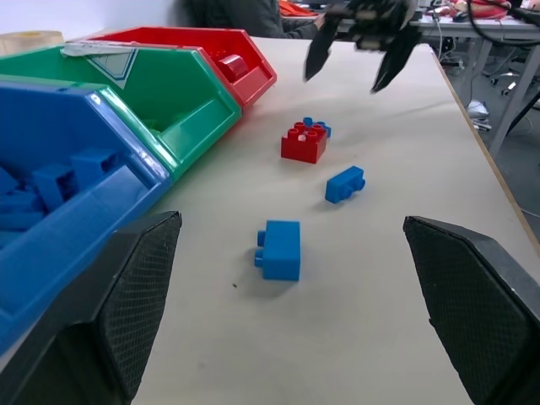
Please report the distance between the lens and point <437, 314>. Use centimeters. ~8.3cm
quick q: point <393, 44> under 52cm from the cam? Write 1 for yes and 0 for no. 1
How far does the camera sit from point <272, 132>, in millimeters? ~327mm
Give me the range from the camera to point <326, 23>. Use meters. ~0.335m
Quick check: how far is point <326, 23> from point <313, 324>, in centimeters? ~30.5cm
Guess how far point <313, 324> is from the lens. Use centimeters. ~15.0cm
